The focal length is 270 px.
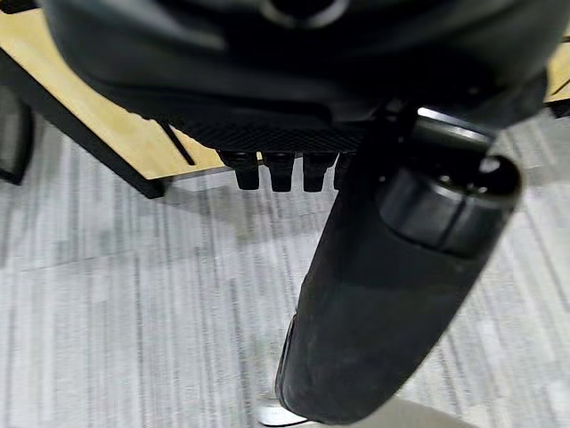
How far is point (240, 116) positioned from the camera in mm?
58

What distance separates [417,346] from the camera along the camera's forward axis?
0.207ft

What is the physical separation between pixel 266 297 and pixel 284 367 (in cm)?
55.7

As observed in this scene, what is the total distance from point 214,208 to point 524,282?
0.791m

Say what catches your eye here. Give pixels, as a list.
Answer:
- wooden stand [115,134]

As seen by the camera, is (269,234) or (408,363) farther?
(269,234)

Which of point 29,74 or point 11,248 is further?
point 11,248

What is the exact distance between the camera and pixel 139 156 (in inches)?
22.14

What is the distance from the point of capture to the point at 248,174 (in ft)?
0.499

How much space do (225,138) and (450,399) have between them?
73.4 cm

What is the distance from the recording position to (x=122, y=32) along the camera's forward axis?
0.042m

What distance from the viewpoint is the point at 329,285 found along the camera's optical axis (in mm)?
66

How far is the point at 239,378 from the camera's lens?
1.951 feet

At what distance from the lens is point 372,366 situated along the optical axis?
0.233ft

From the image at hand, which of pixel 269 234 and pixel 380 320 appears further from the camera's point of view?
pixel 269 234

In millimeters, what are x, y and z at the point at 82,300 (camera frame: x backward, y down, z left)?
(-643, 179, 520)

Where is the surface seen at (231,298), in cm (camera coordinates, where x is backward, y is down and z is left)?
(-64.4, 17.2, 16.5)

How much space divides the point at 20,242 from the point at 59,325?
0.827 feet
